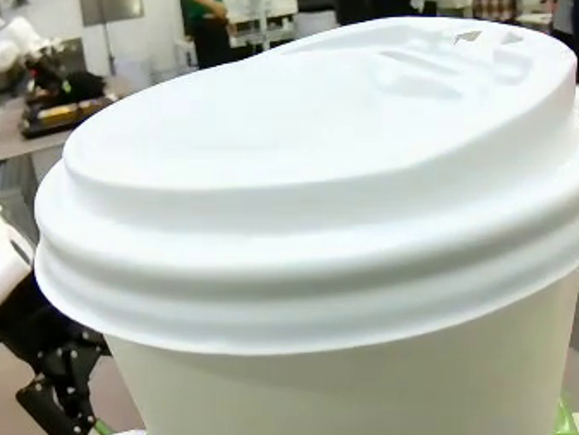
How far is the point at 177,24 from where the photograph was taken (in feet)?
20.35

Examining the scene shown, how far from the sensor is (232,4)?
15.455ft

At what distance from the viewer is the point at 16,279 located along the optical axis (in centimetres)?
43.1

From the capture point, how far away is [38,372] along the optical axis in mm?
489

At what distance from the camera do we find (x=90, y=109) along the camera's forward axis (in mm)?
2125

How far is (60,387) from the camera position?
1.608ft

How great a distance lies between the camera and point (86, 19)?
5.86 metres

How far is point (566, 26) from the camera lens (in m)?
3.07
